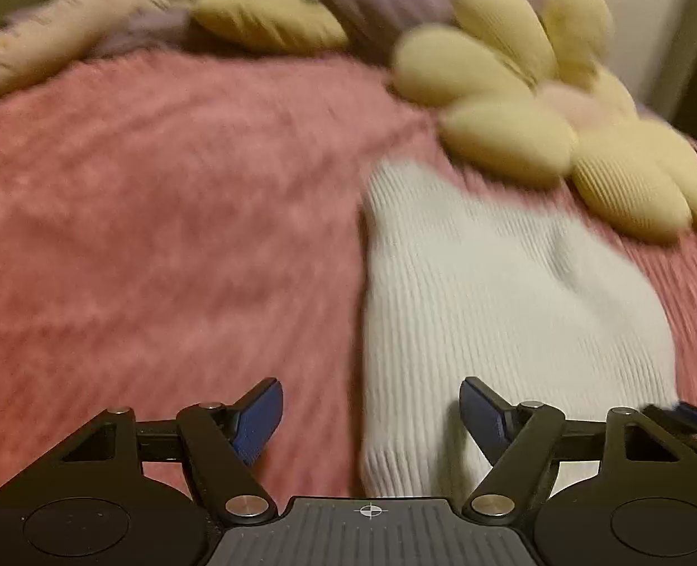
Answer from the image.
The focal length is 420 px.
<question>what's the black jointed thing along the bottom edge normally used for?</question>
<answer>It's a gripper, used for grasping and picking things up.</answer>
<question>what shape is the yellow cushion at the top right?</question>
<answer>flower with rounded petals</answer>
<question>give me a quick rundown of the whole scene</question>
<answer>A pinkish-red soft cover fills most of the view, with a folded white ribbed fabric item lying on the right. A yellow petalled cushion sits behind it, with more soft items along the top edge. Black gripper parts show across the bottom, and the picture is a bit blurry.</answer>
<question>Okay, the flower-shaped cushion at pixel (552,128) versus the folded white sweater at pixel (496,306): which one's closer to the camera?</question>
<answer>folded white sweater</answer>
